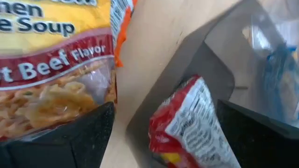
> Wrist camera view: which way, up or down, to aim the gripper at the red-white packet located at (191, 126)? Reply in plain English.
In this camera frame, the fingers aim at the red-white packet located at (191, 126) once they move down.
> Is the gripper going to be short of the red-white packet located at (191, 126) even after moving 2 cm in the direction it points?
no
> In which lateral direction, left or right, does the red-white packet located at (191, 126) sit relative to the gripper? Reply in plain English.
In this image, the red-white packet located at (191, 126) sits on the gripper's right.
